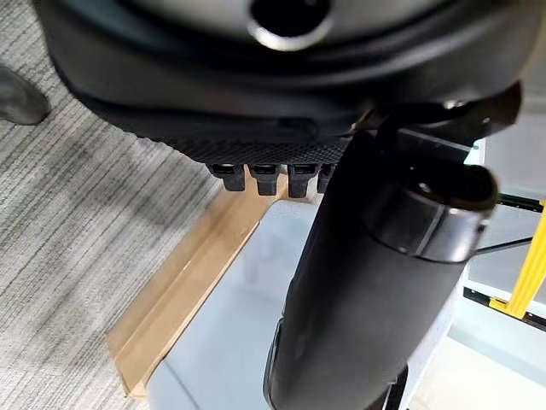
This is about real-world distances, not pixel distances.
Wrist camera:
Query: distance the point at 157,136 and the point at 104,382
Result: Looks like 0.713m.
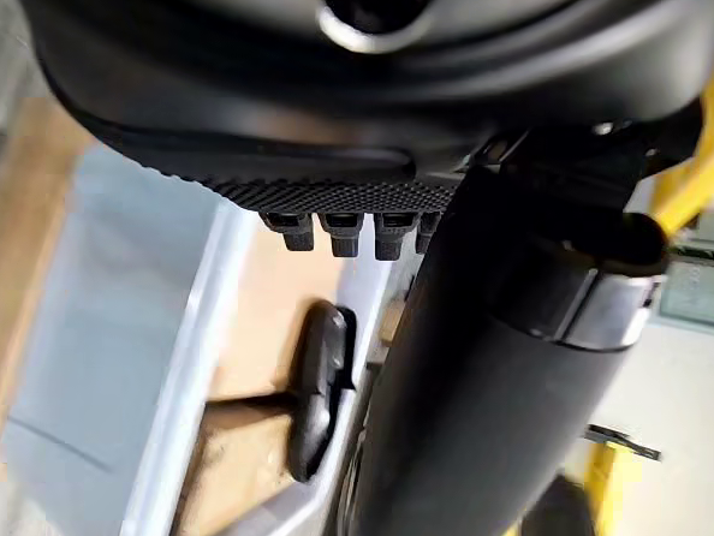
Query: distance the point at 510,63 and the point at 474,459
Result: Looks like 0.062m.
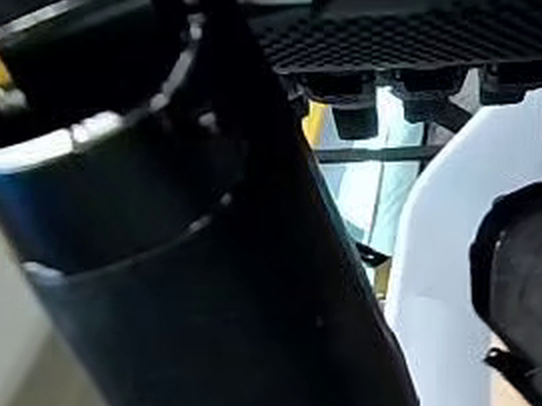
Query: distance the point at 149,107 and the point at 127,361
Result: Looks like 0.024m.
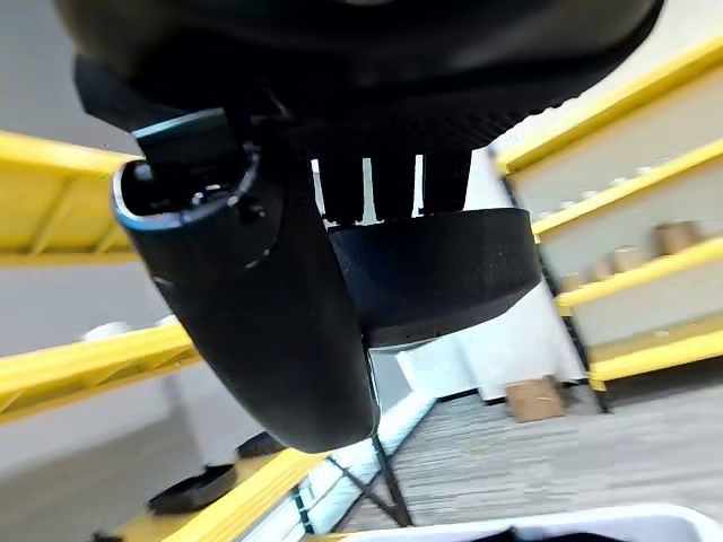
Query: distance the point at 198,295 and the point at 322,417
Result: Looks like 0.049m.
